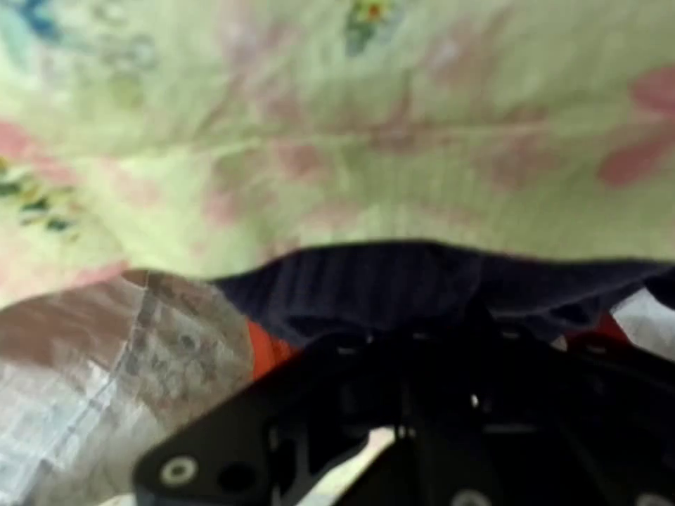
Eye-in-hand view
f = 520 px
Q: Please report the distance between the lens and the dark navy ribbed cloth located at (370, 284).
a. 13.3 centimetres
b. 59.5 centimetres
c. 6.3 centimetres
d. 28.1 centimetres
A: a.
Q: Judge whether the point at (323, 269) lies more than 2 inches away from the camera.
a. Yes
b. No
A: a.
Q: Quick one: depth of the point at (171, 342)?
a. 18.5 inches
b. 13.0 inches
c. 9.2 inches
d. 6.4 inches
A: b.
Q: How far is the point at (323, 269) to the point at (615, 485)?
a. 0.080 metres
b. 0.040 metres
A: a.
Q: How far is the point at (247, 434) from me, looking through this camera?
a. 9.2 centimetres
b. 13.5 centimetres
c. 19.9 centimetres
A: a.
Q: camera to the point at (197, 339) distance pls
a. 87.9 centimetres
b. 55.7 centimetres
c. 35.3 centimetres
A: c.
